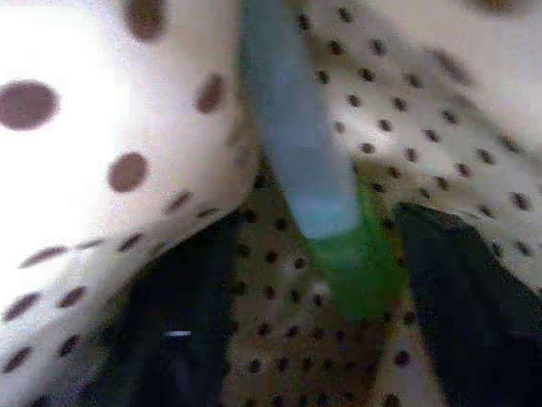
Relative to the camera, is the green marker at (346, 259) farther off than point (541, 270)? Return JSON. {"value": true}
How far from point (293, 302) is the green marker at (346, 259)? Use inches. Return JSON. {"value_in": 0.9}
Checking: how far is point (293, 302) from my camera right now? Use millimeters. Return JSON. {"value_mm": 114}
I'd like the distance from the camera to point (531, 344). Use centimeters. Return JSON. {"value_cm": 6.0}
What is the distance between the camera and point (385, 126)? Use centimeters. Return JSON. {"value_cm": 9.8}
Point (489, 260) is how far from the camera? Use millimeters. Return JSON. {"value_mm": 73}
